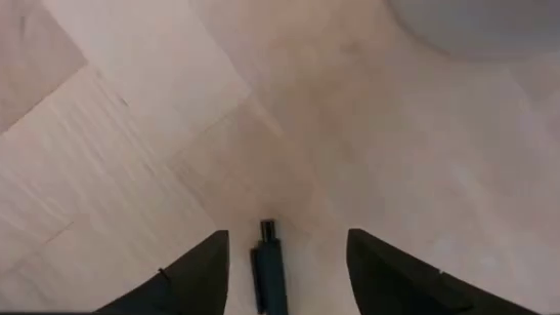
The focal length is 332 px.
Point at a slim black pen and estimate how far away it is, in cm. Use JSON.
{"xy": [274, 297], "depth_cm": 14.1}
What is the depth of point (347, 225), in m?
0.142
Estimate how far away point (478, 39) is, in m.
0.130
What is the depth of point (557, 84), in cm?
13.8
